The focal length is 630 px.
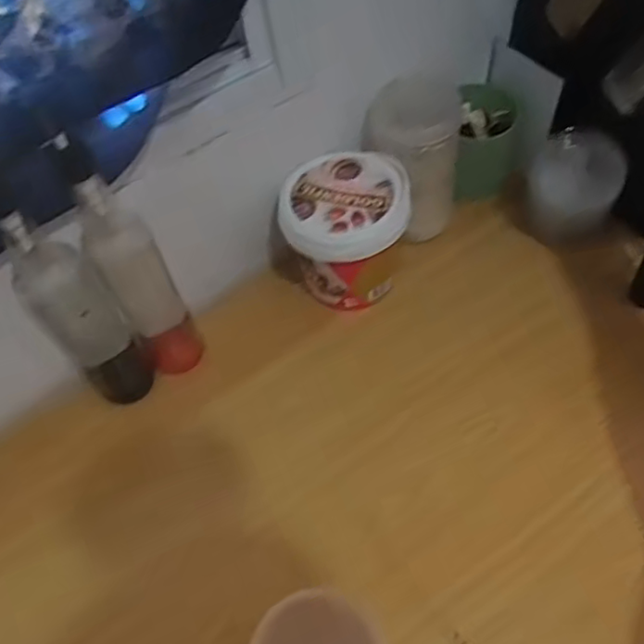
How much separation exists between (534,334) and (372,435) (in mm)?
203

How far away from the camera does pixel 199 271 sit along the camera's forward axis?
29.53 inches

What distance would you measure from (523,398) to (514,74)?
36.6 cm

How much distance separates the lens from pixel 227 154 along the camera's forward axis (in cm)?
71.8

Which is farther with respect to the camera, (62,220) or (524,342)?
(524,342)

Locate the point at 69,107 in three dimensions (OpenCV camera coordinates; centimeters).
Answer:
(-18.9, -16.0, 48.2)

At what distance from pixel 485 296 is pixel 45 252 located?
0.428 metres

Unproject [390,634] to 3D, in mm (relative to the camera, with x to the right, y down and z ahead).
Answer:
(57, 260, 523)

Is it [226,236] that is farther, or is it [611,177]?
[226,236]

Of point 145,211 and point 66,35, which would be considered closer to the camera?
point 66,35

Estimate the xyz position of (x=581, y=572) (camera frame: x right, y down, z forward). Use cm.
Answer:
(22.5, 21.7, 53.9)

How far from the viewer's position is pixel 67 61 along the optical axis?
46.9 cm

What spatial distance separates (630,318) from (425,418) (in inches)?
9.45

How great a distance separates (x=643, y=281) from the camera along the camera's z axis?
66.0cm

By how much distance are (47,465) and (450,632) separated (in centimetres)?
40.3

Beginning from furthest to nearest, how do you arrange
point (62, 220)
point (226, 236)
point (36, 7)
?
point (226, 236) > point (62, 220) > point (36, 7)

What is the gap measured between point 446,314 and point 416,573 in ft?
0.889

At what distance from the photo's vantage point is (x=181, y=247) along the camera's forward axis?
73.8cm

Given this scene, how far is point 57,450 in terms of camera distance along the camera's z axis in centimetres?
62.8

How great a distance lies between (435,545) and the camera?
590 millimetres

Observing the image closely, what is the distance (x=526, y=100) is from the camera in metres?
0.721

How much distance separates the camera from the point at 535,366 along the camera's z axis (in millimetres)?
642

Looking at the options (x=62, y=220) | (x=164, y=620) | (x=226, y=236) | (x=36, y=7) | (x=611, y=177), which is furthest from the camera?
(x=226, y=236)
